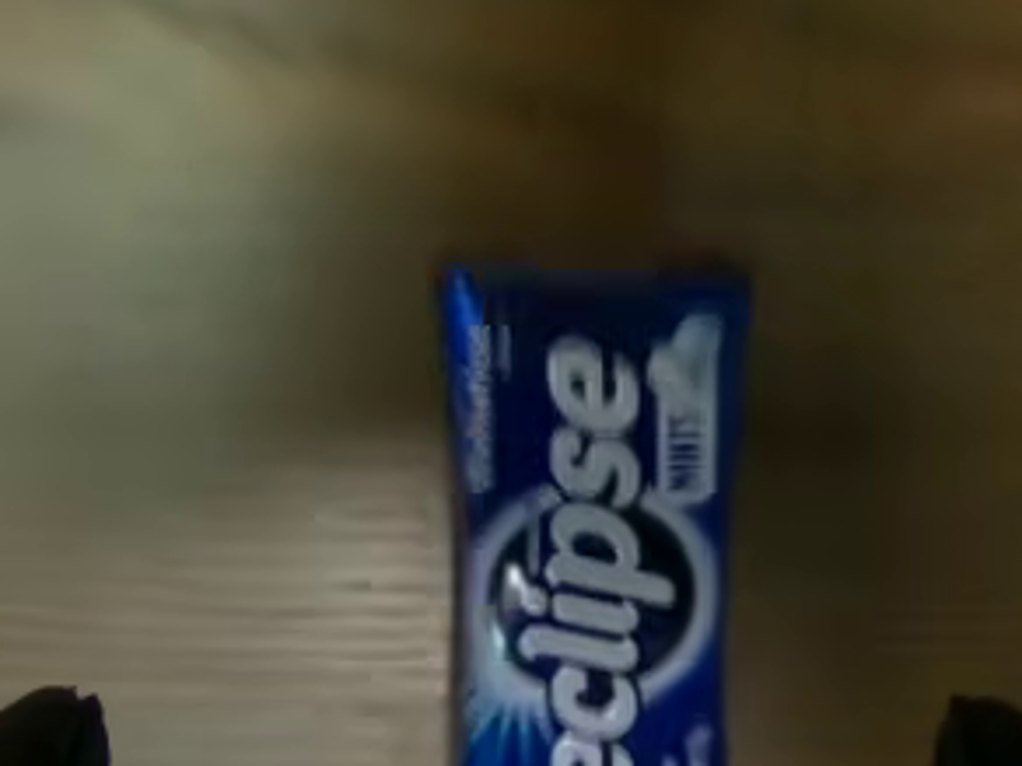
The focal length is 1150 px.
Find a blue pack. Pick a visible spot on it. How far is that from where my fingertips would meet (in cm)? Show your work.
Where the fingertips would meet: pixel (536, 702), depth: about 9.9 cm
Blue pack: pixel (589, 355), depth: about 13.3 cm
Forward = object depth - fingertip depth = 13.3 - 9.9 = 3.4 cm
Right of the fingertips: about 0.6 cm
Down from the fingertips: about -3.0 cm
Total distance = sqrt(forward^2 + right^2 + down^2) = sqrt(3.4^2 + 0.6^2 + (-3.0)^2) = 4.6 cm
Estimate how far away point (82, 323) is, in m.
0.15
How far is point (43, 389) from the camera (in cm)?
15.1
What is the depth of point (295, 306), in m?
0.15
